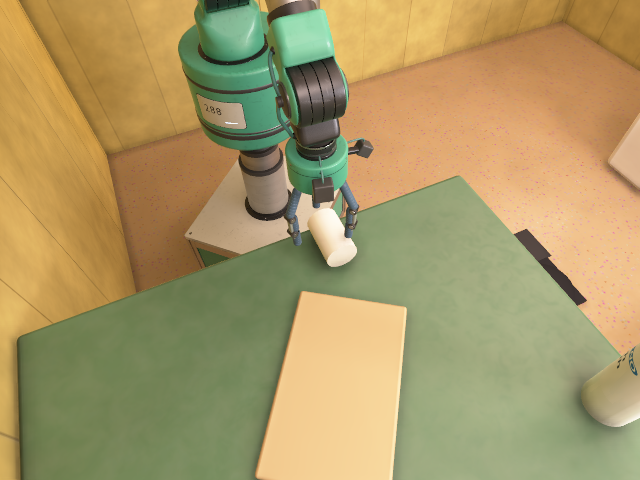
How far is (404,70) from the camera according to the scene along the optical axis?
284.9 cm

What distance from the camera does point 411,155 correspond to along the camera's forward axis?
2.381 metres

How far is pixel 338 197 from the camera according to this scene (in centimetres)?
189.0

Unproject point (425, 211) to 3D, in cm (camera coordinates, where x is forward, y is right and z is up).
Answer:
(94.8, 22.8, 6.2)

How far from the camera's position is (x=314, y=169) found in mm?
662

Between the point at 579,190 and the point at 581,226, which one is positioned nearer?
the point at 581,226

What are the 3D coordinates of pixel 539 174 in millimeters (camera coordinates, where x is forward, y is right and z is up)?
(2269, 1134, 338)

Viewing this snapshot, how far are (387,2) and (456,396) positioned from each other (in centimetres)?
237.3

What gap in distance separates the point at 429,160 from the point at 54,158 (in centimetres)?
172.7

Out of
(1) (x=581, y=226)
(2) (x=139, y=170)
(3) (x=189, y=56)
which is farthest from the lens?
(2) (x=139, y=170)

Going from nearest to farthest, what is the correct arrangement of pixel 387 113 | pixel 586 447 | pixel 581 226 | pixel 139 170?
pixel 586 447, pixel 581 226, pixel 139 170, pixel 387 113

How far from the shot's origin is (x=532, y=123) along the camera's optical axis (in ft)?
8.217

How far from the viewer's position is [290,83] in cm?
57.1

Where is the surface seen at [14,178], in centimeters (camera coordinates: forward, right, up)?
(107.5, -74.8, 15.1)

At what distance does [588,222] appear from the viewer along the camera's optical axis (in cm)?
207.7

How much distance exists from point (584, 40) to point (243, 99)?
286.5cm

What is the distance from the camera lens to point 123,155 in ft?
8.049

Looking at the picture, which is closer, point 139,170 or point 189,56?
point 189,56

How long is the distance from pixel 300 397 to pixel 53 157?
125.1cm

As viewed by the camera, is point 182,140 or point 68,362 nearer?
point 68,362

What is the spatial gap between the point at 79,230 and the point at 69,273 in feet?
0.935

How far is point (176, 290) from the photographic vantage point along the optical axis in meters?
0.851

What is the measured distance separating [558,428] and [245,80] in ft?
3.351
